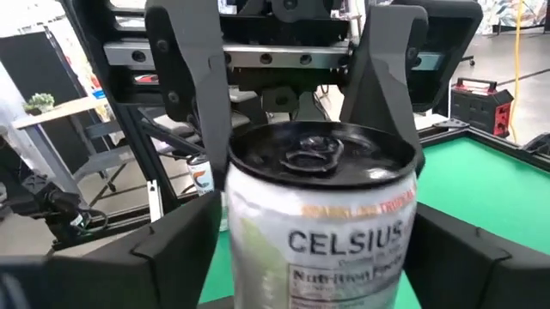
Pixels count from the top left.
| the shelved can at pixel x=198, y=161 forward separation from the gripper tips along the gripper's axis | 39 cm |
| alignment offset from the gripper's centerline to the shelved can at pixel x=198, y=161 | Left by 16 cm and down by 14 cm |
